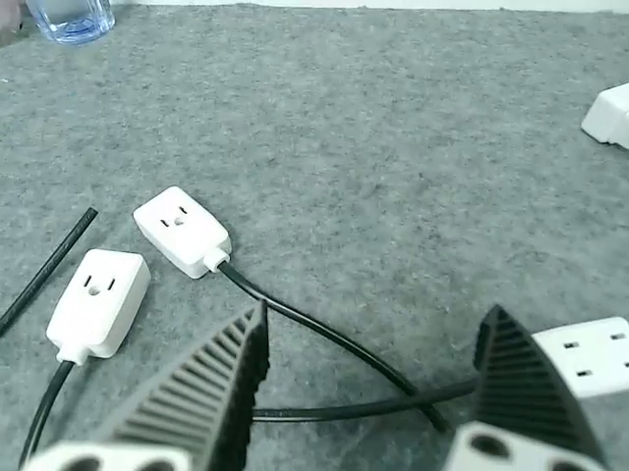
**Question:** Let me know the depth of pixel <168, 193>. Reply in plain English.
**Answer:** Seen from the camera, pixel <168, 193> lies at a depth of 23.7 cm.

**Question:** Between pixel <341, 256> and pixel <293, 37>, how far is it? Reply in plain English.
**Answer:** A straight line from pixel <293, 37> to pixel <341, 256> would be 21.7 cm long.

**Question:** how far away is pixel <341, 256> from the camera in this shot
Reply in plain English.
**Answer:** Measured from the camera, pixel <341, 256> is 23.9 cm away.

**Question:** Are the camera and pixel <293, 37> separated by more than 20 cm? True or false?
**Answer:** true

